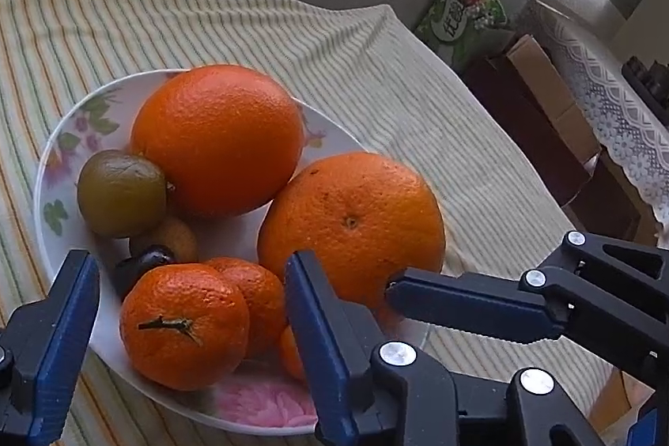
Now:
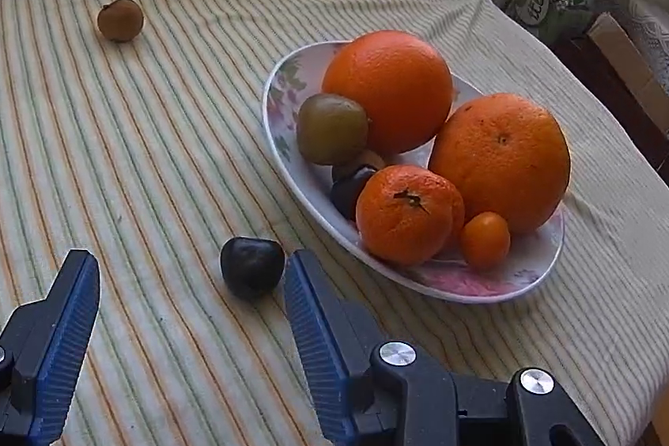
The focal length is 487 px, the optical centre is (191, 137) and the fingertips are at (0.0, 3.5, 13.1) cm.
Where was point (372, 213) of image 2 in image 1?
[131, 331]
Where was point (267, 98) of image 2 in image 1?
[50, 149]
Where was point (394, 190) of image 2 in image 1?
[156, 309]
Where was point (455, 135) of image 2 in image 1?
[291, 208]
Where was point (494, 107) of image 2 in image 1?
[347, 174]
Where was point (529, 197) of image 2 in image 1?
[378, 296]
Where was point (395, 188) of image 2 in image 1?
[157, 307]
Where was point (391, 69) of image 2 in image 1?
[210, 121]
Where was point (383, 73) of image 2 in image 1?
[197, 127]
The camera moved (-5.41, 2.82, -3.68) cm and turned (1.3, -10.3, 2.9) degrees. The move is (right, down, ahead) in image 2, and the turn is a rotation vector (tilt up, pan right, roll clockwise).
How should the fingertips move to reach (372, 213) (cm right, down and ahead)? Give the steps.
In image 1: (131, 331)
Lens distortion: too large to triangulate
Estimated depth: about 15.9 cm
Right of the camera: about 6.2 cm
Down from the camera: about 2.6 cm
Offset = (right, down, depth) - fingertips = (6.2, 2.6, 15.9) - (0.0, 3.5, 13.1) = (6.2, -0.9, 2.8) cm
Is that point where the fingertips would close? no
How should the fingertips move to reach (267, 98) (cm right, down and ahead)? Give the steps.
In image 1: (50, 149)
Lens distortion: small
Corrected for the turn = (50, 149) rotated by (-1.3, 10.3, -2.9) degrees = (142, 164)
Disparity in x = 142 - 267 = -125 px
Pixels from centre = 142 - 191 = -49 px
Depth = (focal length * move right - pixels from centre * move ahead) / disparity = (487 * (-5.41) - (-49) * (-3.68)) / (-125) = (-2634.67 - 180.32) / (-125) = -2814.99 / (-125) = 22.5 cm
Right of the camera = (x - centre x) * depth / focal length = (267 - 191) * 22.5 / 487 = 3.5 cm
Down from the camera = (y - centre y) * depth / focal length = (98 - 137) * 22.5 / 487 = -1.8 cm
Offset = (right, down, depth) - fingertips = (3.5, -1.8, 22.5) - (0.0, 3.5, 13.1) = (3.5, -5.3, 9.4) cm
Is that point where the fingertips would close? no
